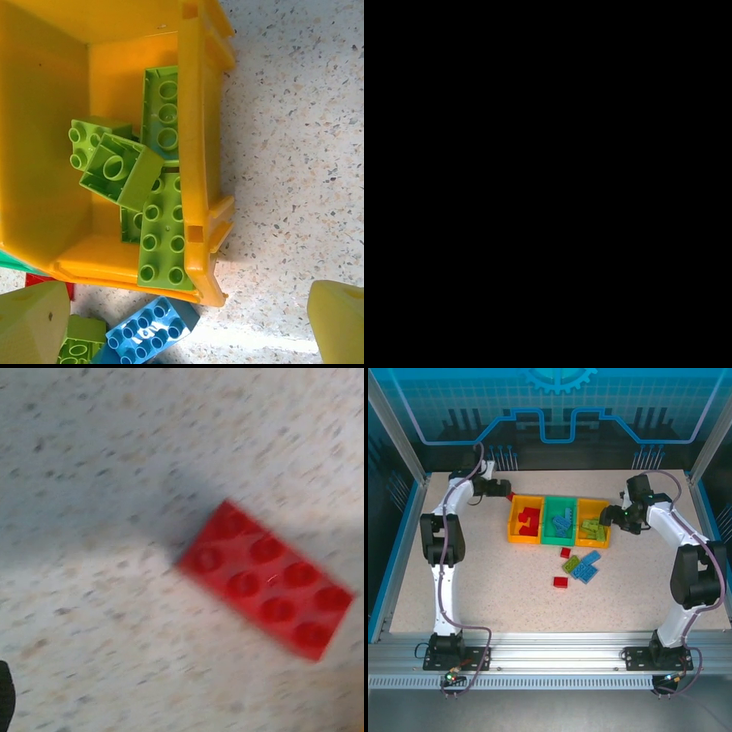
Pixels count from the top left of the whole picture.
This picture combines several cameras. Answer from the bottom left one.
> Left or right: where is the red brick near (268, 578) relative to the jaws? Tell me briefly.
Confirmed: right.
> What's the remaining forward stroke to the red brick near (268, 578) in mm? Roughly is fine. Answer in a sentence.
The red brick near (268, 578) is 61 millimeters ahead.
